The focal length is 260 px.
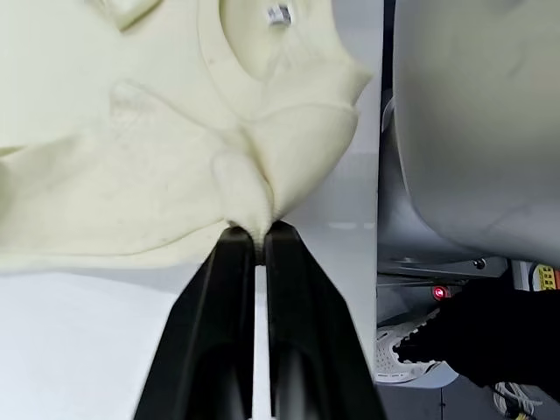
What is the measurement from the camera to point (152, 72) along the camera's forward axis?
0.152 meters

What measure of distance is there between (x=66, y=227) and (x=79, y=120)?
0.200 ft

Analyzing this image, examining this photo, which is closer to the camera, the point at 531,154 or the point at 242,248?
the point at 242,248

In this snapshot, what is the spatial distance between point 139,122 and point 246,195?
0.102 metres

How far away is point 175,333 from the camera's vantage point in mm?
58

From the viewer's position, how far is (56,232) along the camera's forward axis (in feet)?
0.471

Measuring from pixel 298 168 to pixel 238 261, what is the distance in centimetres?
4.3

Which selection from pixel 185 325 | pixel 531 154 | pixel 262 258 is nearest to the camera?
pixel 185 325

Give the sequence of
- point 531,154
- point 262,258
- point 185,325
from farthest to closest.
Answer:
point 531,154
point 262,258
point 185,325

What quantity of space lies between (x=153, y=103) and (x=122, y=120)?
0.020 meters

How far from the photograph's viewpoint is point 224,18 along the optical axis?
149 millimetres

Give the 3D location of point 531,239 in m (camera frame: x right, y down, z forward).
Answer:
(0.125, 0.008, 0.131)

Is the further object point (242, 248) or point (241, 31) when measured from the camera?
point (241, 31)

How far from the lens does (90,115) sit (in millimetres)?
150

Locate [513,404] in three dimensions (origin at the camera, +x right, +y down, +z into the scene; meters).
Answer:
(0.655, 0.511, 0.728)

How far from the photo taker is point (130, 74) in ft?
0.502

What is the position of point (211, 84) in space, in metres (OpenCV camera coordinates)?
(-0.037, -0.074, 0.143)

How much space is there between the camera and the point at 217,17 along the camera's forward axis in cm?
14.9

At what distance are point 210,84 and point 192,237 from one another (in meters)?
0.084

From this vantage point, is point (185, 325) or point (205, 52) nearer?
point (185, 325)

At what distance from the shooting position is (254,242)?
7.9 cm

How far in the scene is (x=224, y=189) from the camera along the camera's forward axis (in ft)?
0.296

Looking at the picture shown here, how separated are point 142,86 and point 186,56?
30 mm
